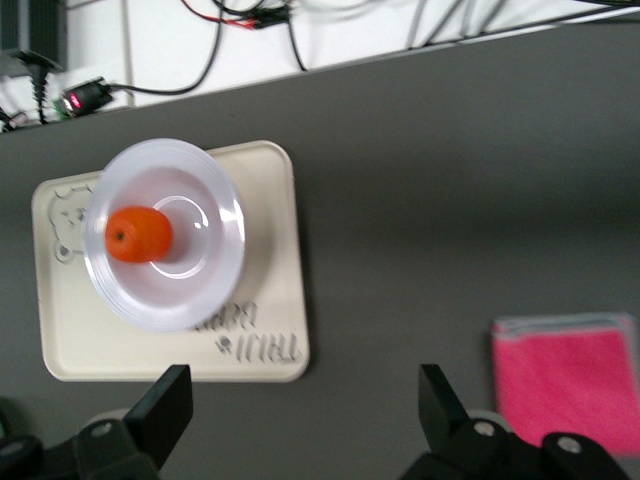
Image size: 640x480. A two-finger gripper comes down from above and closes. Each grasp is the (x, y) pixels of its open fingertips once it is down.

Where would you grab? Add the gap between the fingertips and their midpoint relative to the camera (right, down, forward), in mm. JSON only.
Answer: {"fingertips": [[208, 227], [268, 202]], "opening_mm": 82, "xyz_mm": [-99, -30, 447]}

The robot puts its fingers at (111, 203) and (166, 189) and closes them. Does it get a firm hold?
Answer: No

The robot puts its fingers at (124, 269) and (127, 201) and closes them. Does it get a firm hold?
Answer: Yes

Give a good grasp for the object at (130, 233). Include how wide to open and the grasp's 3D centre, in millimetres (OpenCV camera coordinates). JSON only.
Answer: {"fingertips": [[137, 271], [146, 198]], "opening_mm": 86, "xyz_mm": [-210, -8, 446]}

